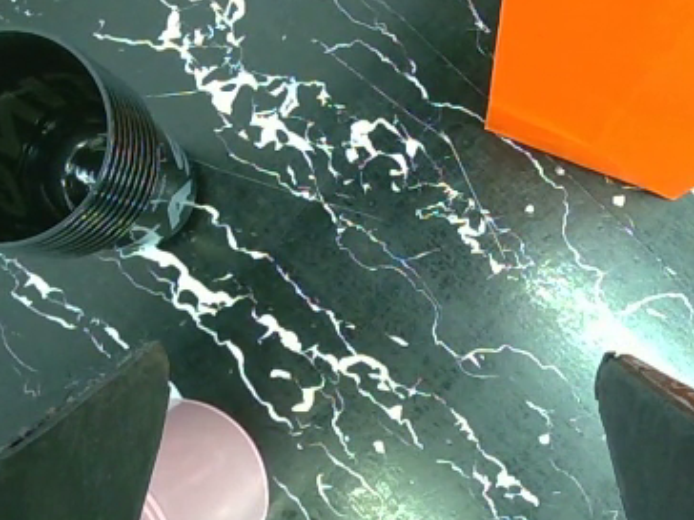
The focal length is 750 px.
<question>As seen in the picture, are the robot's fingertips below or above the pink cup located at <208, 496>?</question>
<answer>above</answer>
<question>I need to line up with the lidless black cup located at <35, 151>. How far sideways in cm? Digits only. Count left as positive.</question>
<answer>17.6</answer>
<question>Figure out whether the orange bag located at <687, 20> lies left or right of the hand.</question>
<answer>right</answer>
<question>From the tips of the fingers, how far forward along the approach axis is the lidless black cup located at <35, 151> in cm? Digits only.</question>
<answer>19.8</answer>
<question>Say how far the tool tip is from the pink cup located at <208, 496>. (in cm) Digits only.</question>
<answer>21.9</answer>
